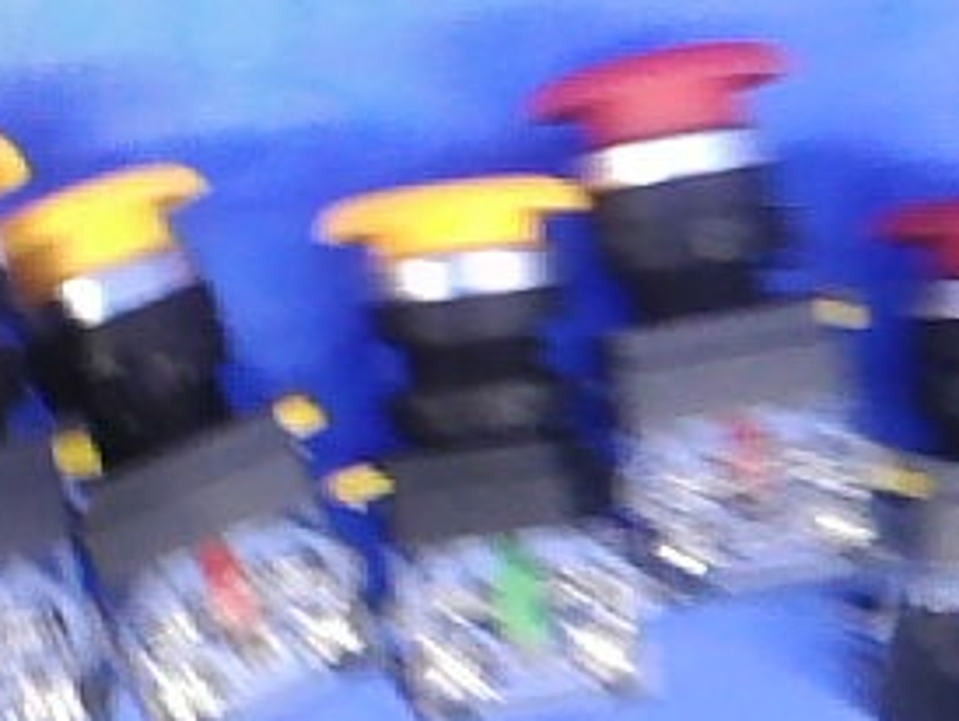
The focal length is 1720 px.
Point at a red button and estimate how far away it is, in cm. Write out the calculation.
Pixel: (677, 89)
Endpoints: (533, 113), (776, 78)
Apparent span = sqrt((776 - 533)^2 + (113 - 78)^2) = 246 px
True span: about 3.5 cm
Depth = focal length * true span / apparent span = 1720 * 3.5 / 246 = 24.5 cm
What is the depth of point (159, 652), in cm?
23.2
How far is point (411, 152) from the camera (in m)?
0.27
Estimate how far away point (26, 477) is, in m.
0.21
